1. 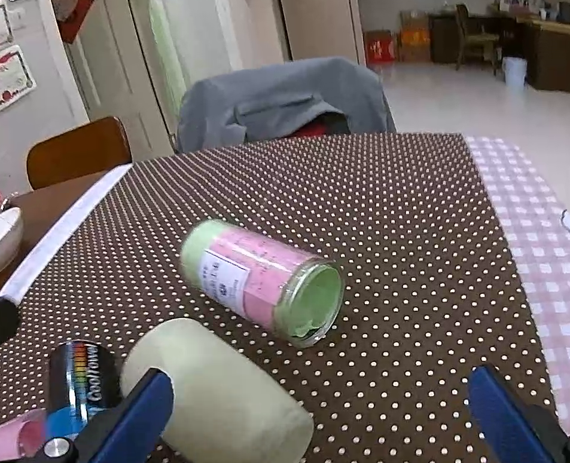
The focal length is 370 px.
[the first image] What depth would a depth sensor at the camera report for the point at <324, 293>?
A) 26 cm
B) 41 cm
A) 26 cm
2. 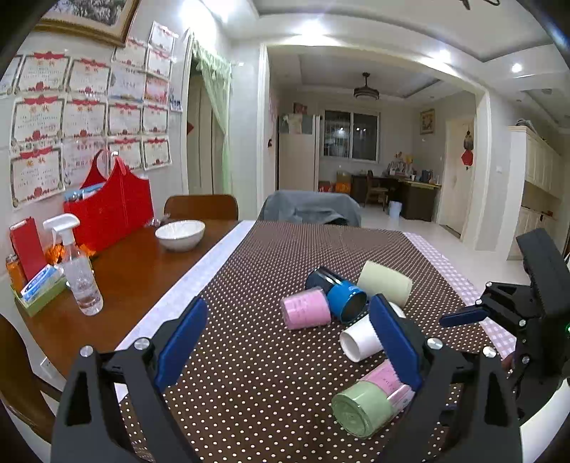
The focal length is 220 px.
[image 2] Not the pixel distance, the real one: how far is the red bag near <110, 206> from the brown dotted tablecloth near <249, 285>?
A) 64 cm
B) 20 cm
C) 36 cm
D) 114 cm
A) 64 cm
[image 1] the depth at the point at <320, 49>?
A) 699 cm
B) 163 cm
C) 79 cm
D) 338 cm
D) 338 cm
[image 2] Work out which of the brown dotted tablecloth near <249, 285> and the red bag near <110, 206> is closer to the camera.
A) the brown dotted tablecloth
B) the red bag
A) the brown dotted tablecloth
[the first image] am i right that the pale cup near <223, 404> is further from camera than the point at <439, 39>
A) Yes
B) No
B) No
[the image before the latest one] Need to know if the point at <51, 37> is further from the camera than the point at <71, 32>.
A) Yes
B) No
B) No
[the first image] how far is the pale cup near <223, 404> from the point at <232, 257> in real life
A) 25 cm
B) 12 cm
B) 12 cm
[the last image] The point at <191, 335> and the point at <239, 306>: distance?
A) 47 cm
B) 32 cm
B) 32 cm
